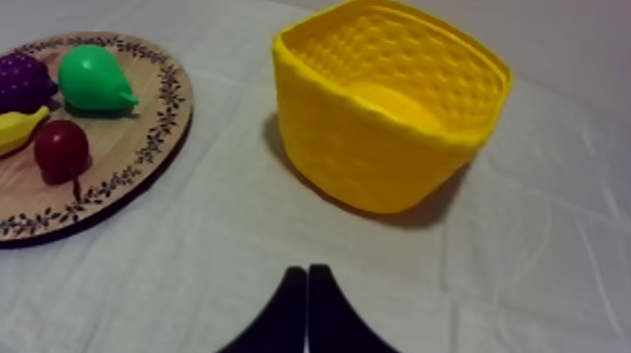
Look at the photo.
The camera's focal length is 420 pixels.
Query: For this image, determine the depth of pixel 259,8. Tell me briefly.
Result: Looks like 567 mm.
Query: For this image, determine the depth of the pear near 94,80. Tell me briefly.
Result: Looks like 330 mm.
Query: For this image, determine the depth of the board near 155,140. Tell me briefly.
Result: Looks like 333 mm.
Query: For this image, determine the depth of pixel 472,127. Tell me briefly.
Result: Looks like 379 mm.
